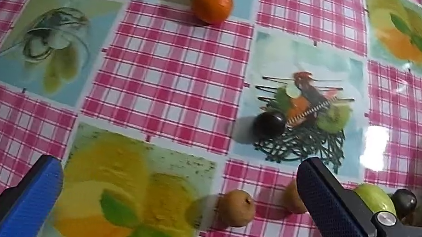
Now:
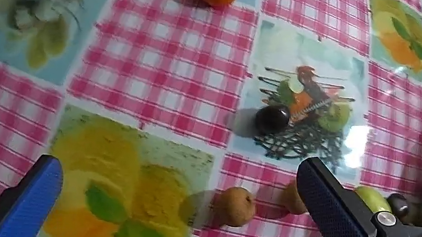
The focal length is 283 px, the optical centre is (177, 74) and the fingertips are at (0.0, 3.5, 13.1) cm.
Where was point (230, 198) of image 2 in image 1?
[230, 201]
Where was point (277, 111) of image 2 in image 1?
[272, 117]
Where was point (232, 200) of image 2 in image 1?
[232, 202]
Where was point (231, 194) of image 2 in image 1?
[231, 197]
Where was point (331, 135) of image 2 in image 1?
[331, 136]
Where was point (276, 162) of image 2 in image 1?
[276, 165]
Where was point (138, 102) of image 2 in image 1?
[143, 117]
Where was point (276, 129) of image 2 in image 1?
[275, 134]
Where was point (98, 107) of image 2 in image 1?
[108, 124]
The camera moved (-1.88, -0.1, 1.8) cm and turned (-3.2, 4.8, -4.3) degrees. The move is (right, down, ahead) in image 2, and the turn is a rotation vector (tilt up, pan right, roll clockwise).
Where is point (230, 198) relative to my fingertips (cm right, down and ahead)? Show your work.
Match in image 1: (230, 201)
Lens distortion: large, but it has little effect on this depth
Corrected for the turn = (230, 201) rotated by (3.2, -4.8, 4.3) degrees = (196, 184)
Shift in x = 196 − 230 = -34 px
Pixels from centre = 196 − 177 = 19 px
Depth = (focal length × move right − pixels from centre × move ahead) ÷ shift = (283 × (-1.88) − 19 × 1.8) ÷ (-34) = (-532.04 − 34.2) ÷ (-34) = -566.24 ÷ (-34) = 16.7 cm
Right of the camera ≈ 3.4 cm
Down from the camera ≈ 7.9 cm
Offset = (right, down, depth) − fingertips = (3.4, 7.9, 16.7) − (0.0, 3.5, 13.1) = (3.4, 4.4, 3.6) cm
If I closed now, would that point be between the fingertips? no
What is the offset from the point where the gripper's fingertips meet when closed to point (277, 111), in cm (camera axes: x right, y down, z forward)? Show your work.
Match in image 1: (272, 117)
Lens distortion: small
Corrected for the turn = (272, 117) rotated by (3.2, -4.8, 4.3) degrees = (243, 106)
Shift in x = 243 − 277 = -34 px
Pixels from centre = 243 − 177 = 66 px
Depth = (focal length × move right − pixels from centre × move ahead) ÷ shift = (283 × (-1.88) − 66 × 1.8) ÷ (-34) = (-532.04 − 118.8) ÷ (-34) = -650.84 ÷ (-34) = 19.1 cm
Right of the camera ≈ 7.2 cm
Down from the camera ≈ 2.6 cm
Offset = (right, down, depth) − fingertips = (7.2, 2.6, 19.1) − (0.0, 3.5, 13.1) = (7.2, -0.9, 6.0) cm
If I closed now, would that point be between the fingertips? no
